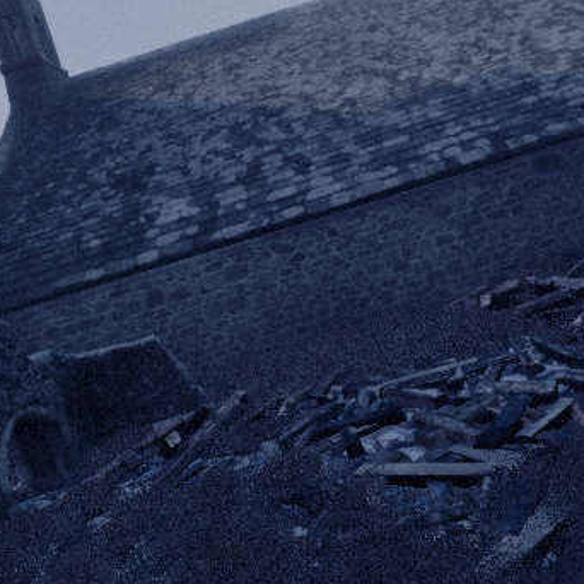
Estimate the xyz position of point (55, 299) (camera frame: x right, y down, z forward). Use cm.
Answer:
(-487, 12, 1126)

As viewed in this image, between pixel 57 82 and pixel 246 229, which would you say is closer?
pixel 246 229

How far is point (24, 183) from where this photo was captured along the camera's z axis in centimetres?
1362

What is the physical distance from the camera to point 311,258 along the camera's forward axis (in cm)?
1106

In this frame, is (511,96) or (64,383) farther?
(511,96)

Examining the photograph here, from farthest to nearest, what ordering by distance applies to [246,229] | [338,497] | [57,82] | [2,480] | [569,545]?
1. [57,82]
2. [246,229]
3. [2,480]
4. [338,497]
5. [569,545]

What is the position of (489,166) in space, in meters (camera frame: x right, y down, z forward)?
(3.95, -2.54, 10.82)

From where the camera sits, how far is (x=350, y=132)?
12.0 metres

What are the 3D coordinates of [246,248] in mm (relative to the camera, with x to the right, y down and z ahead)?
(-920, -916, 11036)

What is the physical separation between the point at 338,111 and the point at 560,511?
1043 centimetres

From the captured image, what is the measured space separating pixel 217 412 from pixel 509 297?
520 centimetres

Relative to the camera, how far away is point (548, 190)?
10.8 m

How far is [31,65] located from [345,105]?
9943 millimetres

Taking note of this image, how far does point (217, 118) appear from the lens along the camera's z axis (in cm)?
1349

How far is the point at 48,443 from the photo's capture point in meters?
8.09

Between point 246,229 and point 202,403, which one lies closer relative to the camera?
point 202,403

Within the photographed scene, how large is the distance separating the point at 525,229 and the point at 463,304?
2.36 m

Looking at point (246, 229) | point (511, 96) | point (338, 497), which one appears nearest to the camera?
point (338, 497)

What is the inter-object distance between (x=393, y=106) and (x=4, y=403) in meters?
9.71

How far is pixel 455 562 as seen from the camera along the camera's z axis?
11.8 ft

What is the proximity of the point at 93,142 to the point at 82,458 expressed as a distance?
8.86 m

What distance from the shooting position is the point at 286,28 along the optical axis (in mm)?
15873

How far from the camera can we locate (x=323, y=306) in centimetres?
1119
